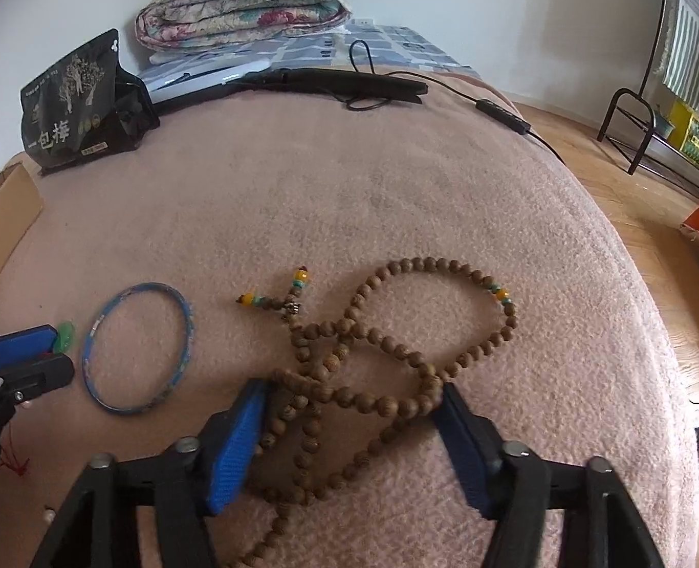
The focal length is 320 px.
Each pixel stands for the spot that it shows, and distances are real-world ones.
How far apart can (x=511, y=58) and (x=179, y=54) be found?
1.494 metres

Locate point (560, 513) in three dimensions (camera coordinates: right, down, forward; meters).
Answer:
(0.088, 0.093, 0.082)

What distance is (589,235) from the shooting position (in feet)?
0.602

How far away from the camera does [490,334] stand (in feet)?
0.439

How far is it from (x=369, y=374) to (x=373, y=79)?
0.319 metres

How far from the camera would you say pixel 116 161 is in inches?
10.01

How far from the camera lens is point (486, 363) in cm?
12.6

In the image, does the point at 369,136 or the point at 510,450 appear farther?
the point at 369,136

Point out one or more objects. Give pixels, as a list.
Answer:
- long wooden bead necklace (447, 264)
- folded quilt (247, 2)

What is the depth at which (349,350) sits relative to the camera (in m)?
0.128

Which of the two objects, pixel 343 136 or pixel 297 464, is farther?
pixel 343 136

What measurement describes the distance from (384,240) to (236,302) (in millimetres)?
83

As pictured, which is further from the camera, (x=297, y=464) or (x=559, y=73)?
(x=559, y=73)

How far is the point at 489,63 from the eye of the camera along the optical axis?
1193 mm

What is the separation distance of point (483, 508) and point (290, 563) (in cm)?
7.2

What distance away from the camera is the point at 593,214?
0.207 meters

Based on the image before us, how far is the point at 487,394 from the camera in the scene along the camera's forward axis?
11.7cm

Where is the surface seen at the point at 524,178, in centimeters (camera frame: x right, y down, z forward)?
(14.1, -8.8, 21.8)
